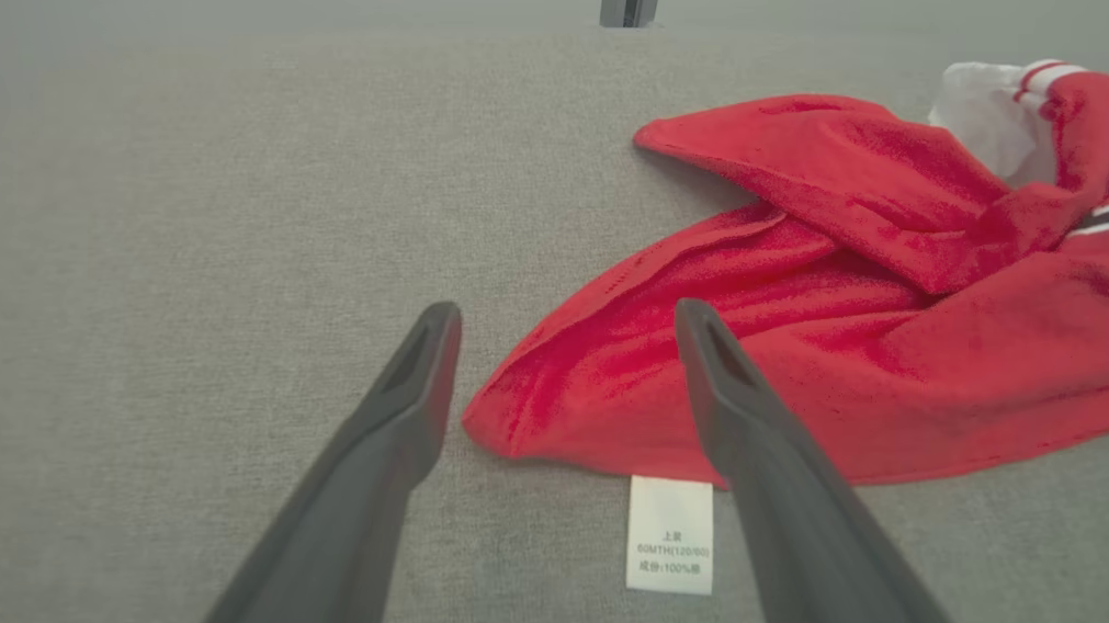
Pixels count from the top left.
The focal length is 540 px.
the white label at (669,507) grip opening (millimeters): 26
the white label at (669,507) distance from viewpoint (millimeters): 169
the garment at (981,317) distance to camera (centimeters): 17.6
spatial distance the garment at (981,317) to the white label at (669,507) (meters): 0.121
